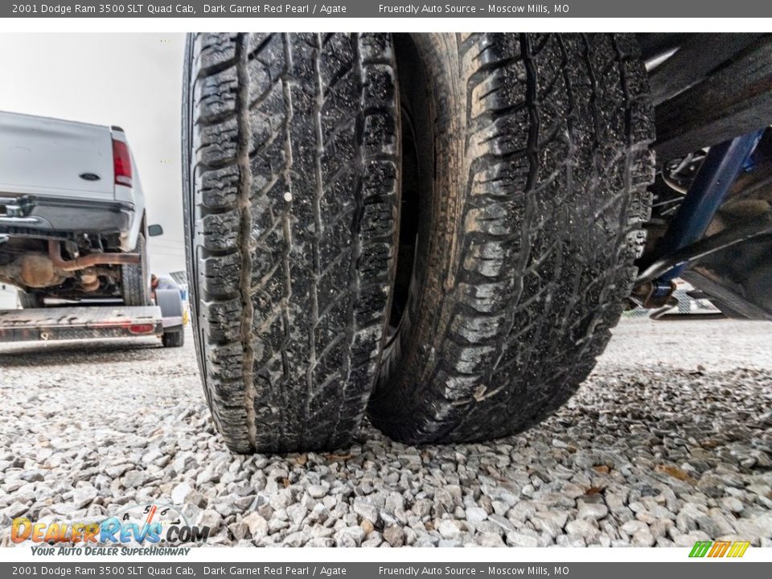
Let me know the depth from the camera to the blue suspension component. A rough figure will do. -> About 859 mm.
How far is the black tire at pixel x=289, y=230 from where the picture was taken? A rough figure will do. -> About 599 mm.
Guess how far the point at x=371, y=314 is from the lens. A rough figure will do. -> About 637 mm.
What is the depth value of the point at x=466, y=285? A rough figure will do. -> About 633 mm.
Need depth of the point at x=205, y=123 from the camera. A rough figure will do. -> About 578 mm.
